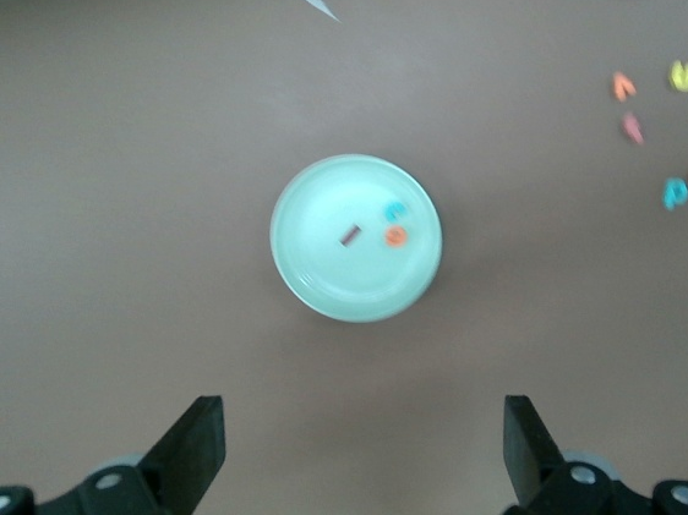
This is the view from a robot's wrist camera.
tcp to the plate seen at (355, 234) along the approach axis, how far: Approximately 411 mm
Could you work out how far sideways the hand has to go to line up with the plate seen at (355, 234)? Left 38 mm
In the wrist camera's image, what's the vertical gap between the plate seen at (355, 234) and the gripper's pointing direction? Up 17 mm
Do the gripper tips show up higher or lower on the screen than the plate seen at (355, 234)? Lower
